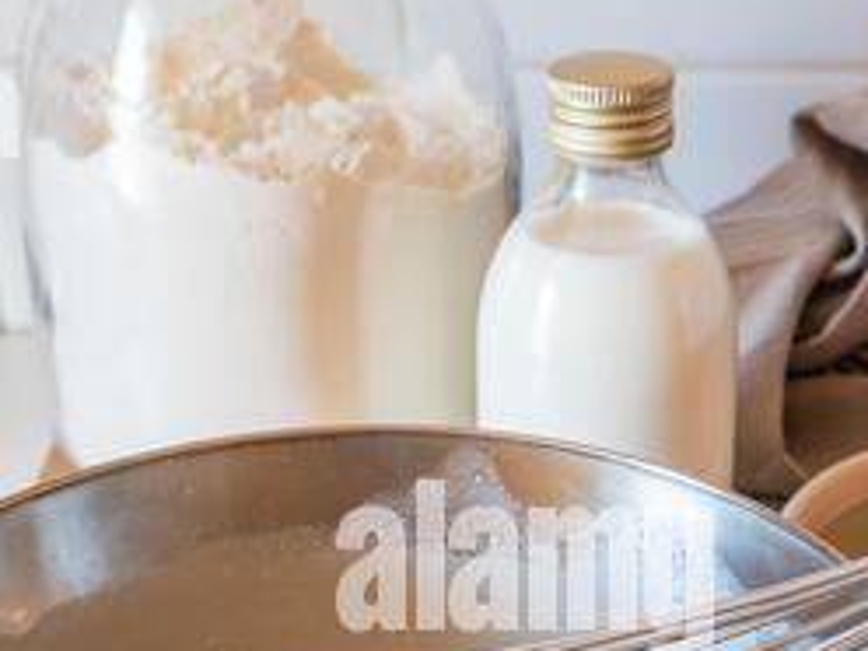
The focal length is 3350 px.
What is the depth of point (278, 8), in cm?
84.7
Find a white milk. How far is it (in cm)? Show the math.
Location: (614, 334)
Endpoints: (512, 229), (729, 481)
Span in the image = sqrt((729 - 512)**2 + (481 - 229)**2) = 333 px
True span ~ 8.3 cm
Distance from the camera = focal length * true span / span in the image = 3350 * 8.3 / 333 = 83.5 cm
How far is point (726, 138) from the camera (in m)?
0.993
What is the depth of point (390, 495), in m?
0.821
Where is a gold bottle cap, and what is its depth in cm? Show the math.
Location: (610, 106)
Endpoints: (551, 110), (673, 103)
Span in the image = sqrt((673 - 551)**2 + (110 - 103)**2) = 122 px
True span ~ 3.0 cm
Distance from the camera = focal length * true span / span in the image = 3350 * 3.0 / 122 = 82.4 cm
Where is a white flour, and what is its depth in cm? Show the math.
Location: (264, 236)
Endpoints: (54, 309), (505, 155)
Span in the image = sqrt((505 - 54)**2 + (309 - 155)**2) = 477 px
True span ~ 12.2 cm
Distance from the camera = focal length * true span / span in the image = 3350 * 12.2 / 477 = 85.7 cm
